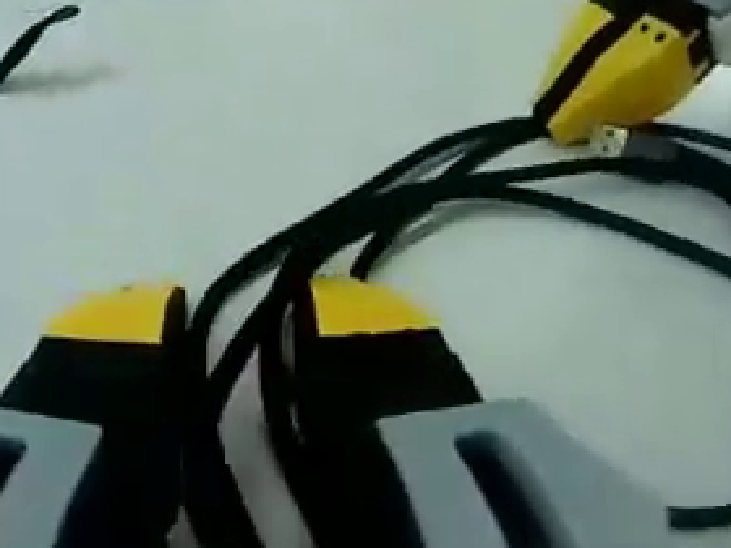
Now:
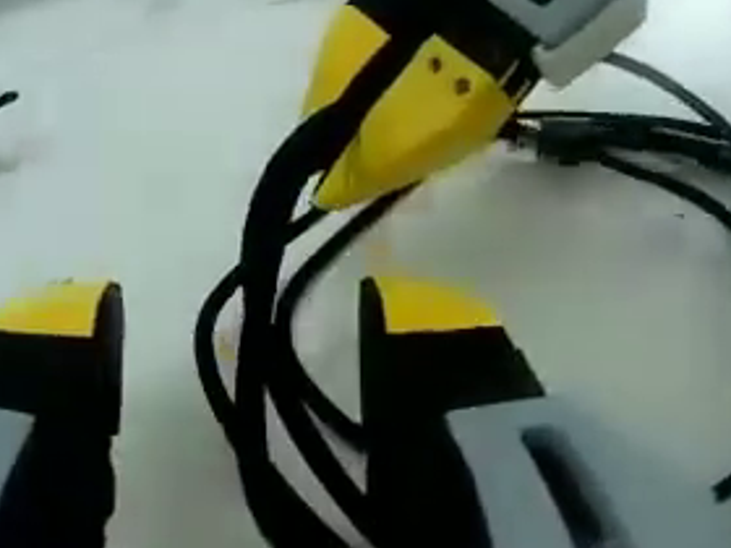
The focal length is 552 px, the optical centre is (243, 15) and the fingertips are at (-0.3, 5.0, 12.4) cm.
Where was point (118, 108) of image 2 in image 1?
[184, 43]
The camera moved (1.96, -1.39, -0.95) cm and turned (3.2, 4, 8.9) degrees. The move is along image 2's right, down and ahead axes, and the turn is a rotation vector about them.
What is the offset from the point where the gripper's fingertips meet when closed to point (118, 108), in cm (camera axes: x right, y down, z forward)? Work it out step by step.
In image 1: (184, 43)
Lens distortion: too large to triangulate
Depth ≈ 28.2 cm
Right of the camera ≈ -6.6 cm
Down from the camera ≈ 4.9 cm
Offset = (right, down, depth) − fingertips = (-6.6, 4.9, 28.2) − (-0.3, 5.0, 12.4) = (-6.3, -0.1, 15.8) cm
If I closed now, would that point be between the fingertips? no
